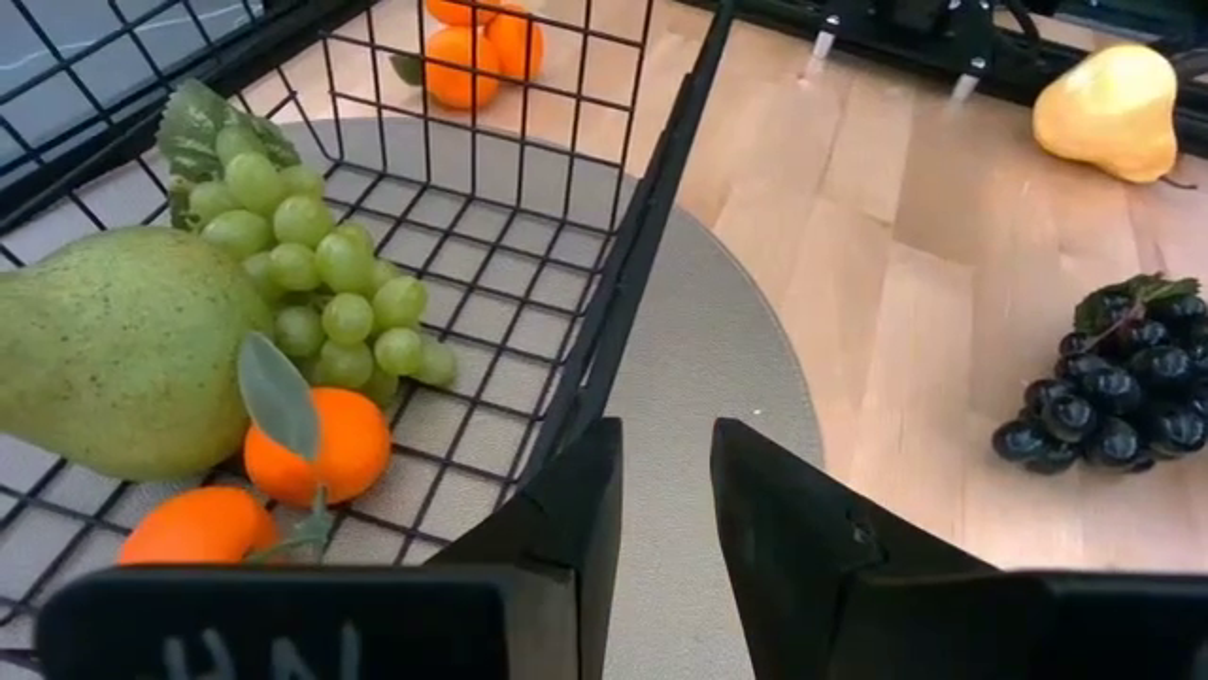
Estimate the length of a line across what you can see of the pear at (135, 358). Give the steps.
Physical span ~ 8.0 cm
Edge pixels: (135, 227), (135, 478)
Apparent span = 478 - 227 = 251 px
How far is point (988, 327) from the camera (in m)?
0.333
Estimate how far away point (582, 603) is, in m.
0.065
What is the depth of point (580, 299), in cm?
30.8
